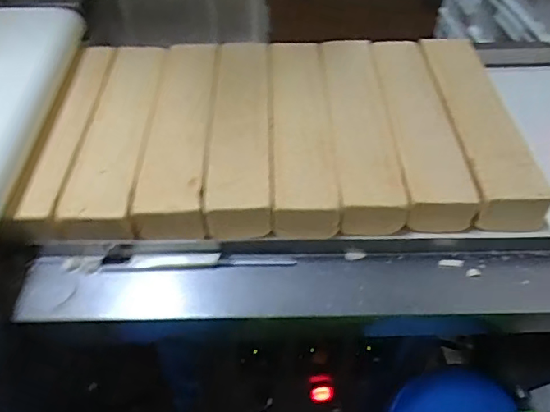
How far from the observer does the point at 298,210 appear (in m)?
0.56

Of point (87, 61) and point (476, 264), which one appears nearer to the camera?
point (476, 264)

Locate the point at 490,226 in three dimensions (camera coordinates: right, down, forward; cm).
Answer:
(25.1, 2.3, 60.2)

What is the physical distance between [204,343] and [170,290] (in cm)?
9.3

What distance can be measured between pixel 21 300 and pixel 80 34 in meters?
0.42

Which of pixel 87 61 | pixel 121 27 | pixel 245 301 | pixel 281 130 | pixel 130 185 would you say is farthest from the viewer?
pixel 121 27

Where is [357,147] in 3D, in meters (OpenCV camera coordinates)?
(0.101, -0.072, 0.633)

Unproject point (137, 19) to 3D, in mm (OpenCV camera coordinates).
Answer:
(-246, -335, 928)

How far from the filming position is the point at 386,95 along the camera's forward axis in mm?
715

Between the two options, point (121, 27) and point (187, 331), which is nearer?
point (187, 331)

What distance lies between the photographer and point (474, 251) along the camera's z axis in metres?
0.57

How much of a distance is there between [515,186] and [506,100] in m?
0.32

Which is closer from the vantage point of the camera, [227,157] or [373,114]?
[227,157]

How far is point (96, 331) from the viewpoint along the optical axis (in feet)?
1.75

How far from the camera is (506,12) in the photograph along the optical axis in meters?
1.23

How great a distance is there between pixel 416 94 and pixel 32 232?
511 millimetres

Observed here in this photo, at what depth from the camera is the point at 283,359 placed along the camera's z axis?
26.50 inches

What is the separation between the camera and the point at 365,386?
2.428 ft

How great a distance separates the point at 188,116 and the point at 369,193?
25.3 cm

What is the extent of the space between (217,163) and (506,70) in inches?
20.94

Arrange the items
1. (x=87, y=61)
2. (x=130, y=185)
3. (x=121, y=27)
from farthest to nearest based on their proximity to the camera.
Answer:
(x=121, y=27) → (x=87, y=61) → (x=130, y=185)

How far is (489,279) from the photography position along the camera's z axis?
0.55 m

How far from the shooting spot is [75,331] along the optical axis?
52.9 centimetres
